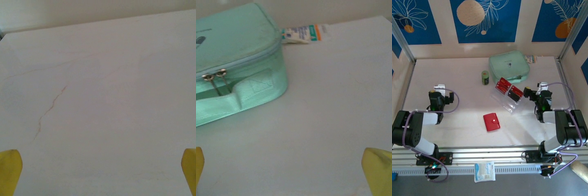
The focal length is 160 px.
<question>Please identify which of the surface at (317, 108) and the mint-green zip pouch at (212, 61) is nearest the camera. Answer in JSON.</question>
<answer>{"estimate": "mint-green zip pouch at (212, 61)"}</answer>
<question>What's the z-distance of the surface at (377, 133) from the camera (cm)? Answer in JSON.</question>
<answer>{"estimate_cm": 19.6}</answer>
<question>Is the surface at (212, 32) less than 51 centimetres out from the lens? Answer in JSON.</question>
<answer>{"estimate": true}</answer>
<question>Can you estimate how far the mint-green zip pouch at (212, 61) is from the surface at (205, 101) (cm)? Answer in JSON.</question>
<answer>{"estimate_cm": 5.1}</answer>
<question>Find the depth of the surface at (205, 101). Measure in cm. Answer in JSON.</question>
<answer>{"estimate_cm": 19.0}</answer>
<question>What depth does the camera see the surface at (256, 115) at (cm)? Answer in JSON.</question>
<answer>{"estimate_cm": 23.3}</answer>
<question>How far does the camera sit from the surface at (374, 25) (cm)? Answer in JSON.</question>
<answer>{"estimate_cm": 37.6}</answer>
